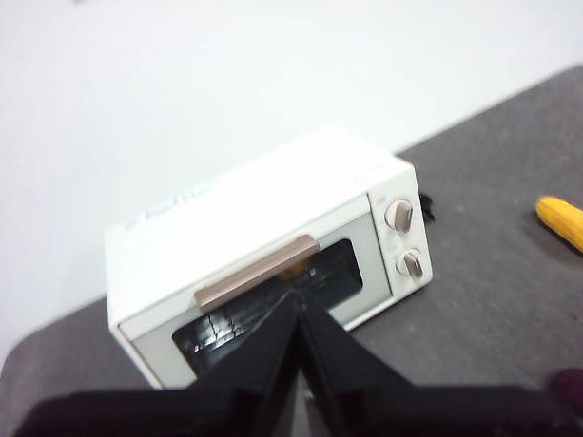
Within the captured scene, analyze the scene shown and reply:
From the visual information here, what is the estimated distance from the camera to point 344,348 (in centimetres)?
9.2

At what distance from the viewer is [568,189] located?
67.6 cm

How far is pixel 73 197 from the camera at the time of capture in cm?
76.3

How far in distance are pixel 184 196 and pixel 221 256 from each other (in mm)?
181

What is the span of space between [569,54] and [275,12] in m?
0.747

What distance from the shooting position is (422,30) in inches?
34.25

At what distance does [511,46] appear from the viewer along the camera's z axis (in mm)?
961

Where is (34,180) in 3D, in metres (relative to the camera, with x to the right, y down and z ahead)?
(-0.428, -0.064, 0.731)

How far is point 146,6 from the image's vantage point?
701 mm

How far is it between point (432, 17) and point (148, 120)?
0.589m

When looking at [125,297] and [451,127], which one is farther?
[451,127]

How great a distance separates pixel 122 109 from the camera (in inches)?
29.16

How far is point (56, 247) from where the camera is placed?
783mm

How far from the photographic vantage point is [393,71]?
886mm

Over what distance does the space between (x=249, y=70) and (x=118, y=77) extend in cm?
22.3

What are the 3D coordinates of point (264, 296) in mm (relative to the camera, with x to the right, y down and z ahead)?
(-30, 89, 488)

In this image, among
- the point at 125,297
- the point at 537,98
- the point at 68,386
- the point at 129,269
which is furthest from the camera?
the point at 537,98

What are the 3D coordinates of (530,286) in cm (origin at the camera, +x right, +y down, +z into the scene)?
(30.5, 8.7, 55.0)

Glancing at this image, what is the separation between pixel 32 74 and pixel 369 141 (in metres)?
0.630

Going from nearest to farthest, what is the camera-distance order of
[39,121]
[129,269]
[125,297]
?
[125,297] < [129,269] < [39,121]

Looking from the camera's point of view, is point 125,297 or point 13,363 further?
point 13,363

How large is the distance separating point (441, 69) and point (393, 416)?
3.243ft

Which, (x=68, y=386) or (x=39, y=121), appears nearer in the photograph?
(x=68, y=386)
